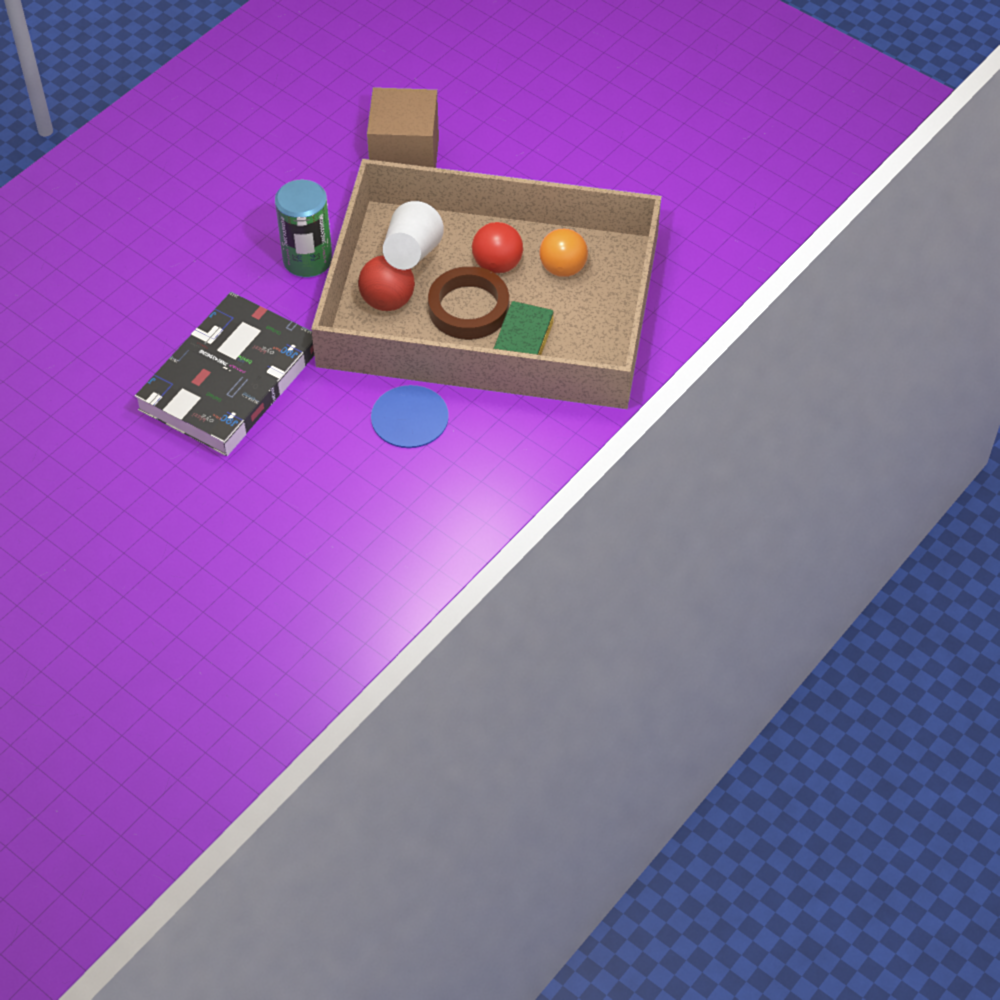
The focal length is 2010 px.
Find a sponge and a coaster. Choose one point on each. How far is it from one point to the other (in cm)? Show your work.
Sponge: pixel (525, 329), depth ≈ 255.5 cm
Coaster: pixel (409, 416), depth ≈ 250.6 cm
Offset in the image plane ≈ 18.4 cm
Depth offset = 255.5 - 250.6 = 4.9 cm
Straight-line distance = √(offset in the image plane² + depth offset²) = √(18.4² + 4.9²) = 19.0 cm
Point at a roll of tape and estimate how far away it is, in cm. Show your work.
Position in the image: (468, 280)
Opposite edges: (428, 303), (508, 303)
Apparent size = 508 - 428 = 80 px
Physical size ≈ 10.3 cm
Depth = focal length · physical size / apparent size = 2010 · 10.3 / 80 = 258.8 cm
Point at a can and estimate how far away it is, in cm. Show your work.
Position in the image: (304, 228)
Opposite edges: (298, 180), (308, 276)
Apparent size = √((308 - 298)² + (276 - 180)²) = 97 px
Physical size ≈ 13.0 cm
Depth = focal length · physical size / apparent size = 2010 · 13.0 / 97 = 269.4 cm
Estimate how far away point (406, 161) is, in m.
2.710
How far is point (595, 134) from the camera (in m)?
2.799
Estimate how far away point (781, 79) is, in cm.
286.2
